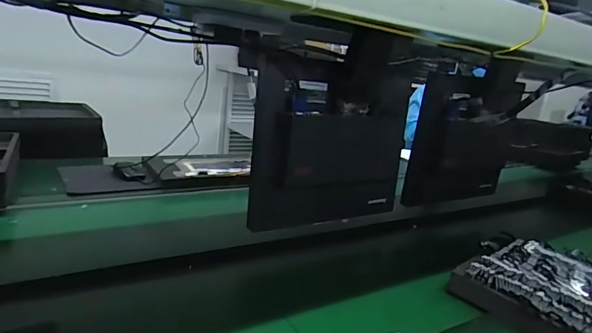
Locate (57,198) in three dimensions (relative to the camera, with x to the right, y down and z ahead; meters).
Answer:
(-0.527, 0.069, 0.900)

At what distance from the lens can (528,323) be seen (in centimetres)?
59.6

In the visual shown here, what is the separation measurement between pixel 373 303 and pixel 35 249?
70.2cm

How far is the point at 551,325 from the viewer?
0.581 meters

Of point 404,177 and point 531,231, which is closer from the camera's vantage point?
point 404,177

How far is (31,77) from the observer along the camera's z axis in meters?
2.386

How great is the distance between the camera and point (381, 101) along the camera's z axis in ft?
2.585

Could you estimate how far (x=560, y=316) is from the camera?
1.941 feet

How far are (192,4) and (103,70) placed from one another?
187.2 cm

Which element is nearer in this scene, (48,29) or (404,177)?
(404,177)

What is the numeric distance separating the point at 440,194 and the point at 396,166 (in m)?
0.194

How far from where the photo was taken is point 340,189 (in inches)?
32.28

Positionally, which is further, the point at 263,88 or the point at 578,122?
the point at 578,122

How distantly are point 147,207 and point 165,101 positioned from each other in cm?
171.0

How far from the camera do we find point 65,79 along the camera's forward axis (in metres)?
2.450

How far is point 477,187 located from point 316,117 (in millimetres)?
566

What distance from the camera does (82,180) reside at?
3.203ft

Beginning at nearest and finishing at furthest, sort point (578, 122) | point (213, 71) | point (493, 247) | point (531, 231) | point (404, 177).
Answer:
1. point (493, 247)
2. point (404, 177)
3. point (531, 231)
4. point (578, 122)
5. point (213, 71)

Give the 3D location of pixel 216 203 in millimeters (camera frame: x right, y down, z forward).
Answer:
(-192, 90, 990)

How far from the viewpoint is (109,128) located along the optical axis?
2.597 m

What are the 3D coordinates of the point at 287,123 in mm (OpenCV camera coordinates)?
(-14, -73, 701)

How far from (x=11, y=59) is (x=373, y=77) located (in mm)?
2398

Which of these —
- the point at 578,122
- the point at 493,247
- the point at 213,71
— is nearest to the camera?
the point at 493,247
